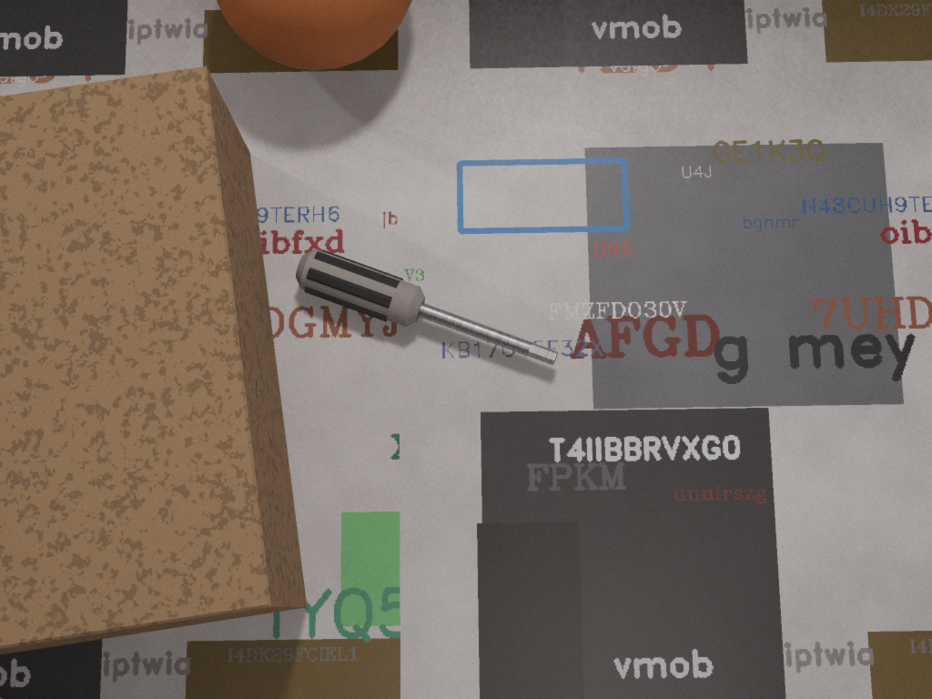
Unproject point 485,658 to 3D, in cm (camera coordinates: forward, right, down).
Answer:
(45.6, 0.7, 10.8)

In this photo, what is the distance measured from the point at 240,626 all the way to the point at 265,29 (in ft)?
0.684

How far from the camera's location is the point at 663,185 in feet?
1.603

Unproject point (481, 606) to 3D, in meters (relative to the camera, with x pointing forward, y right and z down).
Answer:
(0.459, 0.006, 0.091)

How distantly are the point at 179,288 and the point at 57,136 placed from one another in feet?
0.208

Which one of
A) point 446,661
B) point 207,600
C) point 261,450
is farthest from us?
point 446,661

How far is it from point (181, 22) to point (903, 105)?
27.8 cm

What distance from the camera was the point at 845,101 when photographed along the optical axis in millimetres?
494

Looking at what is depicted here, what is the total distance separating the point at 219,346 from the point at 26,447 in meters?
0.064

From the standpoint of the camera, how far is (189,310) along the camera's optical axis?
398 millimetres

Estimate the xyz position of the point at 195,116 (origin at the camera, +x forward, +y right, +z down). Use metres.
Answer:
(0.410, -0.085, -0.073)

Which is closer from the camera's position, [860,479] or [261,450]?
[261,450]

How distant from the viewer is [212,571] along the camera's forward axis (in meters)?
0.382

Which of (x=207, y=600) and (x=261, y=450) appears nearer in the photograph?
(x=207, y=600)

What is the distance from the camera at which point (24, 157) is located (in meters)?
0.408

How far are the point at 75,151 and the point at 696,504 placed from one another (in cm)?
24.3

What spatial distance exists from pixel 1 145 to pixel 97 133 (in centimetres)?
3.0

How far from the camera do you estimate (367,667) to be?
0.455 meters

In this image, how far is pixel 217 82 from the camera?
1.636 feet

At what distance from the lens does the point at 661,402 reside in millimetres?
473

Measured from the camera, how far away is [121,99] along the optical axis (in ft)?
1.349

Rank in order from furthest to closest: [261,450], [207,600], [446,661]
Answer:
[446,661], [261,450], [207,600]
